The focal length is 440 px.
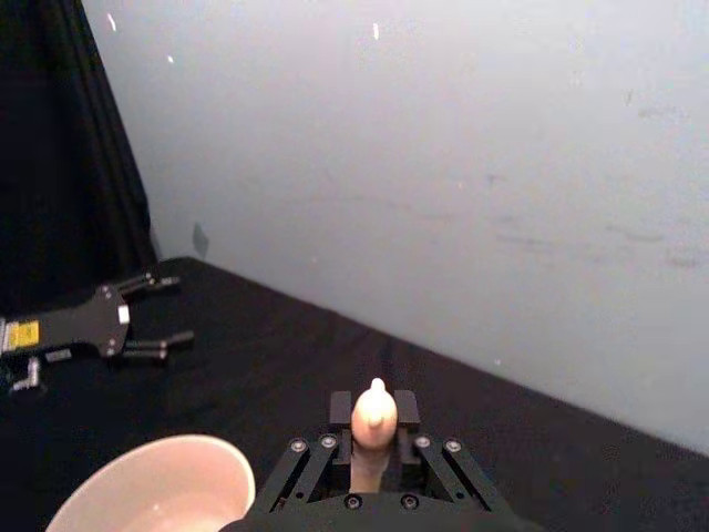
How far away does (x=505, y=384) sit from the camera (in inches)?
18.22

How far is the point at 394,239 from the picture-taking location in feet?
1.707

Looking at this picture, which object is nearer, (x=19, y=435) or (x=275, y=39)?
(x=19, y=435)

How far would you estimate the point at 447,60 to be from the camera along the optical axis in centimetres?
40.0

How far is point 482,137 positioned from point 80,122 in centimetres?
82.4

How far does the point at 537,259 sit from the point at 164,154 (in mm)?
711

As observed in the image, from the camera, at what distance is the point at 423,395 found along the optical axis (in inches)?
18.04

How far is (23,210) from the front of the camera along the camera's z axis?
0.842 metres

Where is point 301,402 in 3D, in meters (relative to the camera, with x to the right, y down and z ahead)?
(-0.054, 0.145, 0.464)

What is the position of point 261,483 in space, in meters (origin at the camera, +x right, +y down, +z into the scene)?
(-0.078, 0.187, 0.374)

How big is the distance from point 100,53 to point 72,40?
0.048m

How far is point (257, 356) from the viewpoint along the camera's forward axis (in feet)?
1.810

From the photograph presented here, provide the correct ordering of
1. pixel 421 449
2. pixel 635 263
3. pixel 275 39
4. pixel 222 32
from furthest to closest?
pixel 222 32, pixel 275 39, pixel 635 263, pixel 421 449

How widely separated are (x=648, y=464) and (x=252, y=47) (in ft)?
2.045

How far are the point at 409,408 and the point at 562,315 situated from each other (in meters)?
0.319

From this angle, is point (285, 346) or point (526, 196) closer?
point (526, 196)

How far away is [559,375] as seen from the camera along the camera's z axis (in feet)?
1.432

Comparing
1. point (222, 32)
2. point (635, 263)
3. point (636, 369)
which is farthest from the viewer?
point (222, 32)

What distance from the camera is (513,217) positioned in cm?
41.2

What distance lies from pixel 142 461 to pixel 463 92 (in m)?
0.410

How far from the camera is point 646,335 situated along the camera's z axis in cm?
36.8

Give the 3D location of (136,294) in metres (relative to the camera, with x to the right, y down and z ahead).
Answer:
(-0.214, 0.028, 0.431)

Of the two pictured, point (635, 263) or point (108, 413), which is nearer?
point (635, 263)
